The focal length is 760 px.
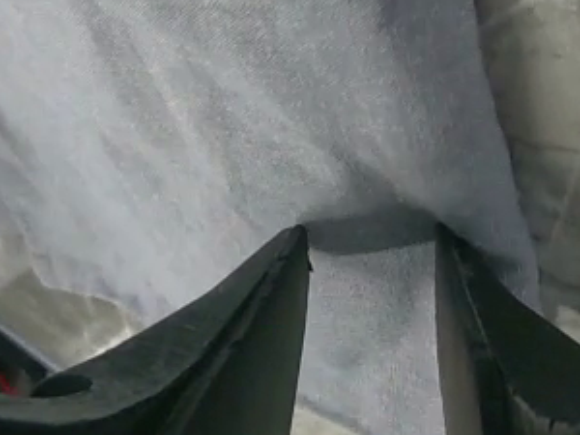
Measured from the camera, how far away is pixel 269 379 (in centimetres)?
10.2

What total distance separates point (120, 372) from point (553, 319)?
0.091 m

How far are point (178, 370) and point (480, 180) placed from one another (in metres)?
0.063

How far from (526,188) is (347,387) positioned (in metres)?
0.076

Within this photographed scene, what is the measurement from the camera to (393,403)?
0.574ft

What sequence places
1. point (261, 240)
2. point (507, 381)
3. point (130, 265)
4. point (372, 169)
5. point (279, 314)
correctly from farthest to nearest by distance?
1. point (130, 265)
2. point (261, 240)
3. point (372, 169)
4. point (279, 314)
5. point (507, 381)

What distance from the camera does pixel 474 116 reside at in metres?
0.117

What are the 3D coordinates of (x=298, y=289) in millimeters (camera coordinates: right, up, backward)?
(2, -12, -134)

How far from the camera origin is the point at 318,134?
129 millimetres

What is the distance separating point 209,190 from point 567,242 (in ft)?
0.244

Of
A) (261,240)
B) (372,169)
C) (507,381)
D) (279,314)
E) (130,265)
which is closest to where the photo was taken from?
(507,381)

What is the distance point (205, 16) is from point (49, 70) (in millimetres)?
70

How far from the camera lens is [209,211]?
0.170 metres

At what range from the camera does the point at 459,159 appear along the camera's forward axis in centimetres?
12.0

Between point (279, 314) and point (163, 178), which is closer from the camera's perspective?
point (279, 314)

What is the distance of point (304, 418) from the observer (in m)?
0.260

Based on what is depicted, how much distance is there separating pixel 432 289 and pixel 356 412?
2.13 inches

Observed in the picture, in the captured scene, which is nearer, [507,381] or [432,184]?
[507,381]

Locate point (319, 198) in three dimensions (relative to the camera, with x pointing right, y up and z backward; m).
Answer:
(0.006, 0.004, -0.144)

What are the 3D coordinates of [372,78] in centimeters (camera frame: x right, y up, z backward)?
(1.2, 2.1, -11.2)

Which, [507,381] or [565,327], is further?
[565,327]

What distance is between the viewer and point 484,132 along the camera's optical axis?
0.120 m

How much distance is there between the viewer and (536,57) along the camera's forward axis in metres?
0.112
